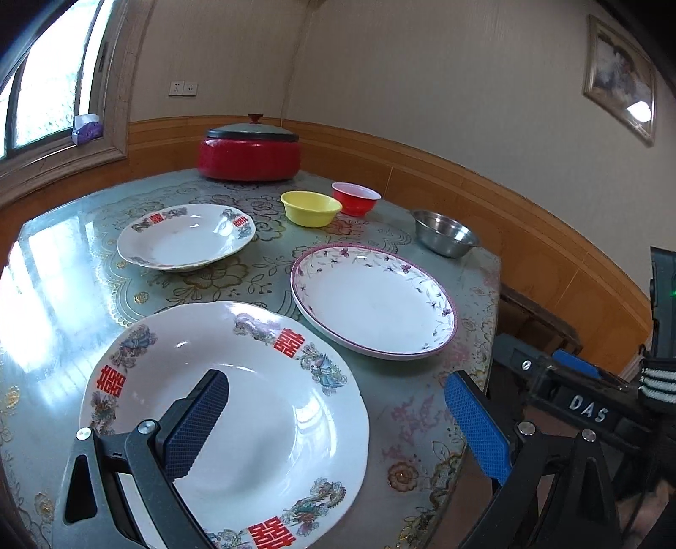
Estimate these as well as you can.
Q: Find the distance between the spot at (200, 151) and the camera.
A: 23.7 in
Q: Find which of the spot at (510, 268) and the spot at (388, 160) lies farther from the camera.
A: the spot at (388, 160)
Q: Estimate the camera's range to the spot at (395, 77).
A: 42.7 in
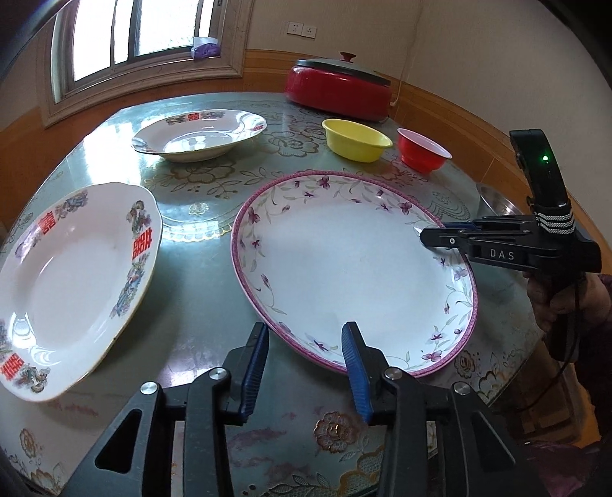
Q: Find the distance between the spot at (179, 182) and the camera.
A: 9.3 in
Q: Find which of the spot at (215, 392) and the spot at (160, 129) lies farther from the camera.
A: the spot at (160, 129)
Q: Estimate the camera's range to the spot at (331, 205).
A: 9.1 in
